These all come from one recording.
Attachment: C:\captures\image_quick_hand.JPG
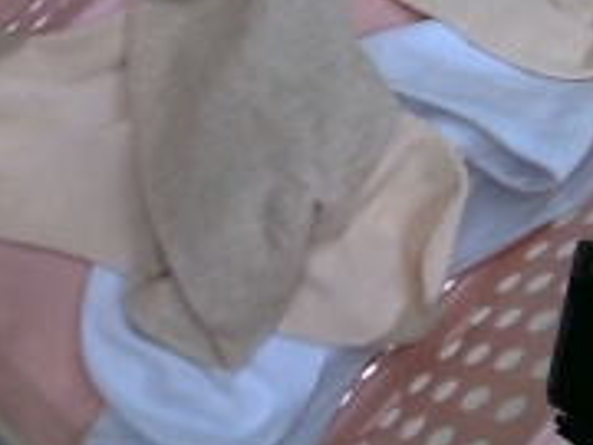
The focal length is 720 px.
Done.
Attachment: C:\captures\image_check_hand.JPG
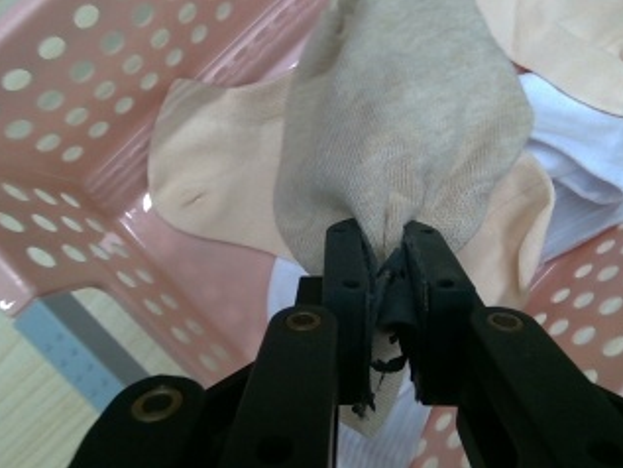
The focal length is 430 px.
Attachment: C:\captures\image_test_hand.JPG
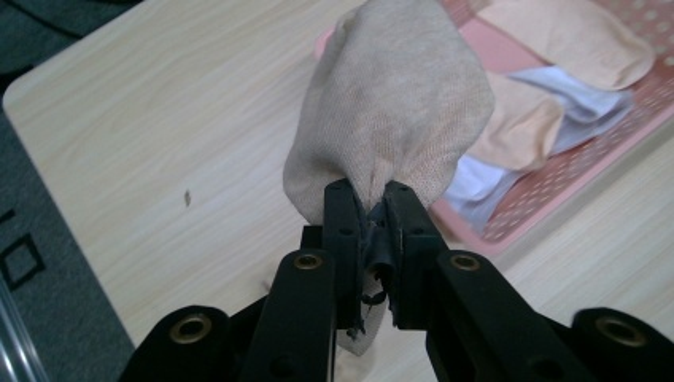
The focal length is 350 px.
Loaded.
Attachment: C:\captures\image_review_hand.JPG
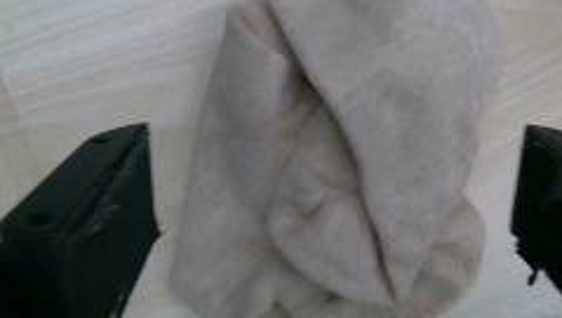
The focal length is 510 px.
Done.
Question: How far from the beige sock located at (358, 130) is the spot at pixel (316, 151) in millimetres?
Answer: 16 millimeters

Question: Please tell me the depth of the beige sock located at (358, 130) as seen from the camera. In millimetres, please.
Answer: 167 millimeters

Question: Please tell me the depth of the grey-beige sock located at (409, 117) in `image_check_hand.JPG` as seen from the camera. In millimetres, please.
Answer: 95 millimeters

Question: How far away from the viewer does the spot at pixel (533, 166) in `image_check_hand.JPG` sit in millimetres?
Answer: 172 millimeters

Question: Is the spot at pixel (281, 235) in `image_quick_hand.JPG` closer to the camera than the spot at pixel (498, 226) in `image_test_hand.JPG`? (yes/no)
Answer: yes

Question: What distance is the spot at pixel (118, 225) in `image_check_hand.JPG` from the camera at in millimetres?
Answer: 206 millimeters

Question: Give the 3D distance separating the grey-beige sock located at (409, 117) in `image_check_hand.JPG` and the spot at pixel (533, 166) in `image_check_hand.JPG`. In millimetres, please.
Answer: 104 millimeters

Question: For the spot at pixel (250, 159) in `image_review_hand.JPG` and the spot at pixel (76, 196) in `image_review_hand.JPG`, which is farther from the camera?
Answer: the spot at pixel (250, 159) in `image_review_hand.JPG`

